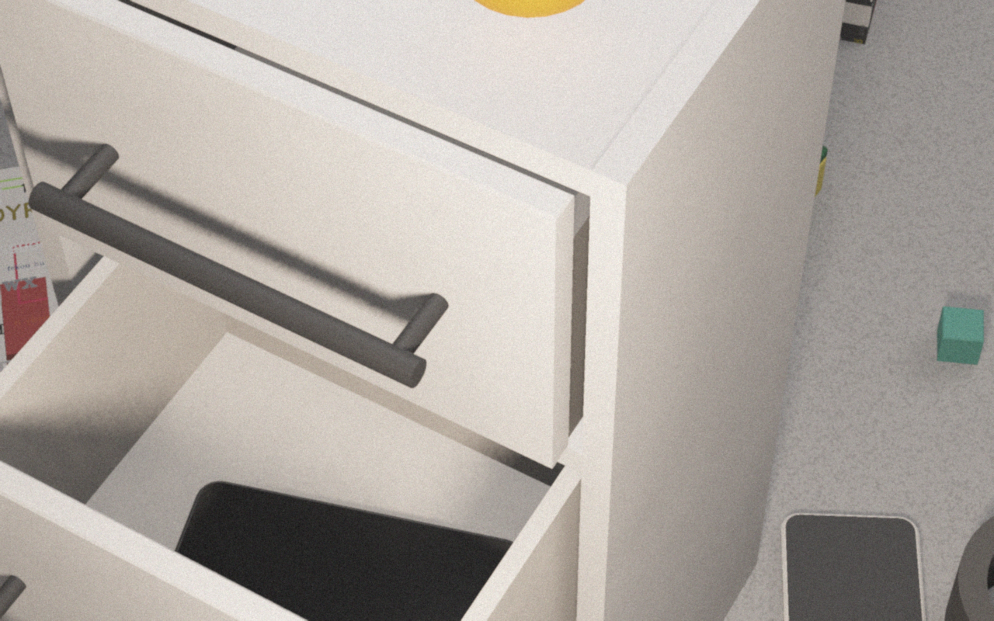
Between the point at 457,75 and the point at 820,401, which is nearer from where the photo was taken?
the point at 457,75

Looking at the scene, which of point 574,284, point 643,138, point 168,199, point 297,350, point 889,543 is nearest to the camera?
point 643,138

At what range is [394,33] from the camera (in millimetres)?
711

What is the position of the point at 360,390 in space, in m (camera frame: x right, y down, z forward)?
(-0.063, 0.037, 0.999)

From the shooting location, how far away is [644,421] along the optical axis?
2.646 feet

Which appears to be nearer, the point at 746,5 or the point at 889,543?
the point at 746,5

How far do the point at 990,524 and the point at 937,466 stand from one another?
0.273 feet

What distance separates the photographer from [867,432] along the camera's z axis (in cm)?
119.4

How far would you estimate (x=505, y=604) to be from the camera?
2.675 ft

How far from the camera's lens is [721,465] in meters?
0.962

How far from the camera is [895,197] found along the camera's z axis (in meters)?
1.298

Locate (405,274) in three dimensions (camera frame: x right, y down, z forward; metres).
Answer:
(-0.031, -0.012, 0.748)

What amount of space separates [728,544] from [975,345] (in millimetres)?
237

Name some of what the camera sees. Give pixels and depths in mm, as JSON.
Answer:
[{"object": "phone", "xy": [337, 556], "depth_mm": 941}]

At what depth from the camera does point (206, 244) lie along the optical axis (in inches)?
31.73

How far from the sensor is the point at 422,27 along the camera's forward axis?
712 mm

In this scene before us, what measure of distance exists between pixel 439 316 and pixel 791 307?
26.3 cm

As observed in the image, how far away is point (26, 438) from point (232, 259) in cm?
15.2
